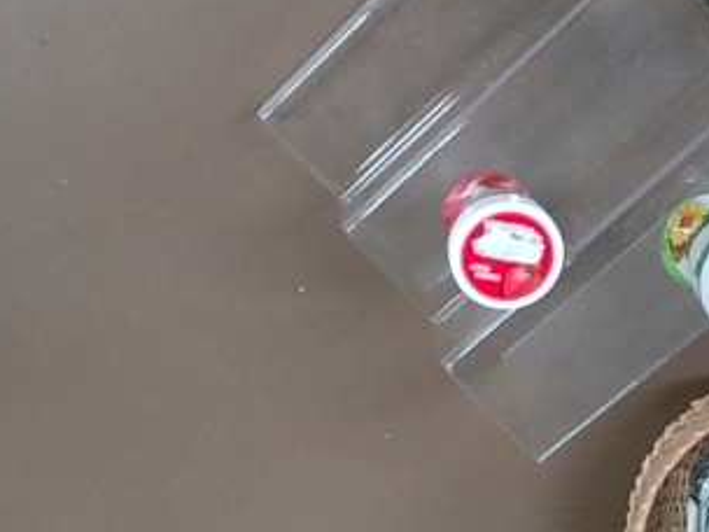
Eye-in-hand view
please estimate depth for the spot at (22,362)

64.5 cm

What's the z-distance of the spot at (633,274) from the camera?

59.1 cm

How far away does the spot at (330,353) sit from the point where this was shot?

63.6 cm

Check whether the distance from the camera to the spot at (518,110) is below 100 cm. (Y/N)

Y

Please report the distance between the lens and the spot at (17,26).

57.5 cm

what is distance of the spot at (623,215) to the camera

59.5 cm

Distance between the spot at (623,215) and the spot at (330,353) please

21.6 cm

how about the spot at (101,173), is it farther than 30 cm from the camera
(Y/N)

Y

